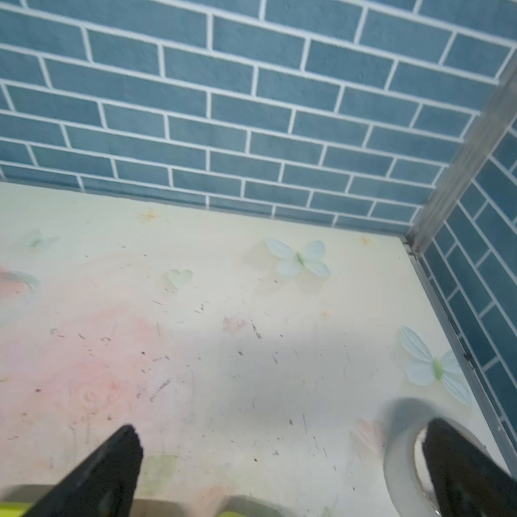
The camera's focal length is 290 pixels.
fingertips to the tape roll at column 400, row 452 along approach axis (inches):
5.3
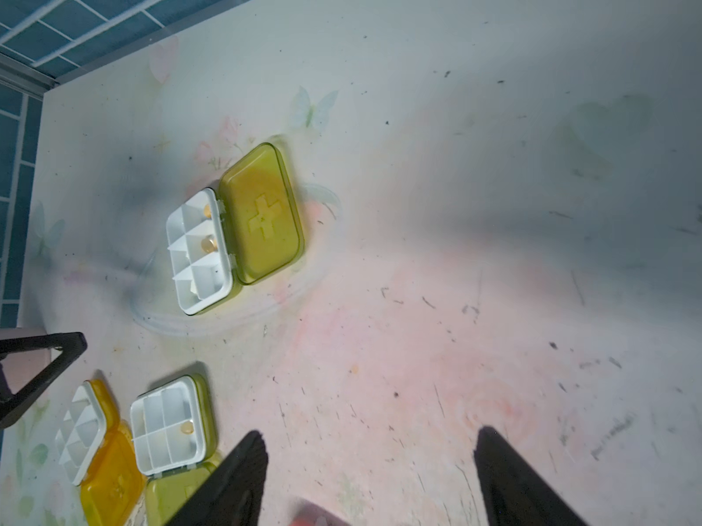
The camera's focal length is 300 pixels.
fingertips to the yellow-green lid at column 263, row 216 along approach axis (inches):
6.9
